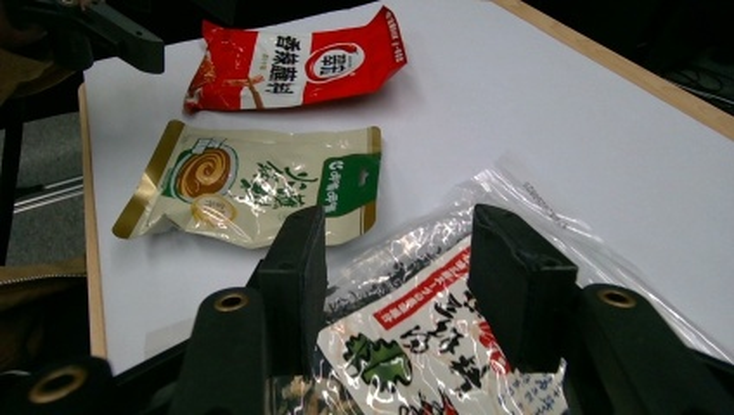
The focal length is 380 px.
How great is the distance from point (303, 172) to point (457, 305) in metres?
0.162

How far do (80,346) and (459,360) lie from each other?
0.270 m

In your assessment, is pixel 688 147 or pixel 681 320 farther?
pixel 688 147

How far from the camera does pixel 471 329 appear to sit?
7.85 inches

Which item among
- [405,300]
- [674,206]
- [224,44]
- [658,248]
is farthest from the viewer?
[224,44]

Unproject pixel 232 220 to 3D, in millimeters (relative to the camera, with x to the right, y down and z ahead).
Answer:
(-91, 9, 257)

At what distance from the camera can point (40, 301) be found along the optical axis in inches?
10.72

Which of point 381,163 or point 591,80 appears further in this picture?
point 591,80

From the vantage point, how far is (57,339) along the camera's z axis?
0.898ft

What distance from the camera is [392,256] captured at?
0.790ft

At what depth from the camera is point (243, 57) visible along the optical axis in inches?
15.23

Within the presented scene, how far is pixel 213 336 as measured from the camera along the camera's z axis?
2.28 inches

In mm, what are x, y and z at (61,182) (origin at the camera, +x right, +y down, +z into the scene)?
(-958, -79, 1173)

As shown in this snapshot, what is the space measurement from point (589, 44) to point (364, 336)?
484mm

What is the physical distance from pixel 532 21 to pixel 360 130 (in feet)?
1.075

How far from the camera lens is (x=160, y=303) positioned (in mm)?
233

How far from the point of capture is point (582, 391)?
2.56 inches
